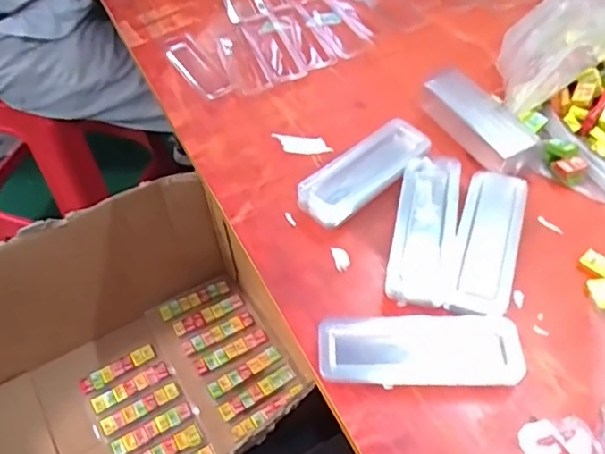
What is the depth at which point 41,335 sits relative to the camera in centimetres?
82.7

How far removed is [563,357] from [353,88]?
1.139 ft

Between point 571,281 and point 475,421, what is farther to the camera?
point 571,281

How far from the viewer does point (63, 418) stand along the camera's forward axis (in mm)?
827

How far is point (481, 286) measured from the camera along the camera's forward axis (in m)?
0.457

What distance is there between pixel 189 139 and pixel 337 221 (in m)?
0.187

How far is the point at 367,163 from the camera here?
1.776 feet

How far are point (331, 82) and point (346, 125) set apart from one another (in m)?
0.057

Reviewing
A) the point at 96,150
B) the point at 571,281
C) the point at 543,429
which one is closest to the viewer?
the point at 543,429

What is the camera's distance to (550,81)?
57.5 centimetres

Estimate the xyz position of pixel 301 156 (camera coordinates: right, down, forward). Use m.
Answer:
(-0.001, -0.072, 0.584)

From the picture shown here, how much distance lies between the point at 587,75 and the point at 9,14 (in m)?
0.747

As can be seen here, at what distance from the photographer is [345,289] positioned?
479 millimetres

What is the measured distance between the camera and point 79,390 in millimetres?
855

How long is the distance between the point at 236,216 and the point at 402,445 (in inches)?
9.79

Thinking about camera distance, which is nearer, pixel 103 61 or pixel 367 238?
pixel 367 238

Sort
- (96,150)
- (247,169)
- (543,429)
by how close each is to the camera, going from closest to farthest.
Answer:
(543,429)
(247,169)
(96,150)

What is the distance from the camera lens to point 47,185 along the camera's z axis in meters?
1.335

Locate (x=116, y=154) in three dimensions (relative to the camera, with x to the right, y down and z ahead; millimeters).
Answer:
(-421, -165, 1264)

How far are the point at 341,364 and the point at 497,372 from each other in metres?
0.108

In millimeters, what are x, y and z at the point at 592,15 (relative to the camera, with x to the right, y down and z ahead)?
(293, -214, 600)

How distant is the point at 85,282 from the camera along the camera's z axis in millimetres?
813

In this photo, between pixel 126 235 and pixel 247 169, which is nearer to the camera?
pixel 247 169
